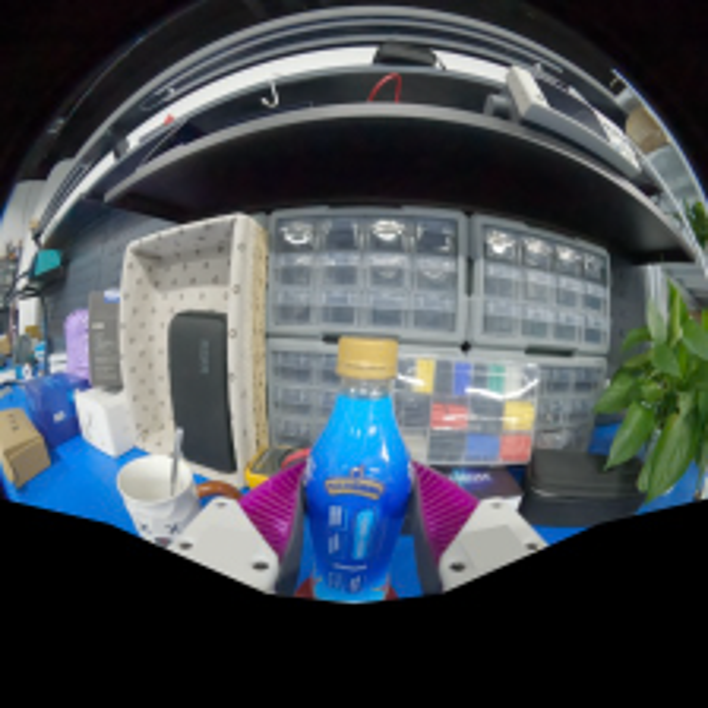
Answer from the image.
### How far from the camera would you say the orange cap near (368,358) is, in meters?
0.127 m

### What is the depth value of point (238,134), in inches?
8.3 in

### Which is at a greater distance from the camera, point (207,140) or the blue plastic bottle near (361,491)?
point (207,140)

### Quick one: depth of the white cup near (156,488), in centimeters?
20.1 cm

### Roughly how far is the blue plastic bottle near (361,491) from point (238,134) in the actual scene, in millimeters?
349 mm

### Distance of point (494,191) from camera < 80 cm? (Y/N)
Y

